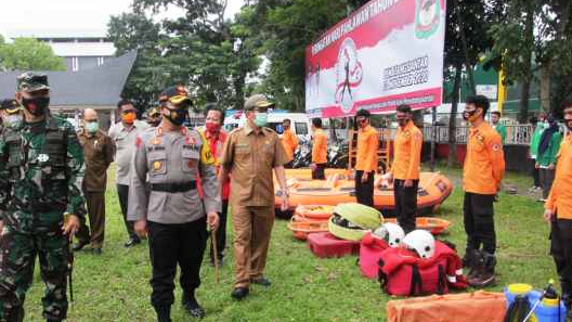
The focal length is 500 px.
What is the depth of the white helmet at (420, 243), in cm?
505.1
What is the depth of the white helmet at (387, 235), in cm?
582.4
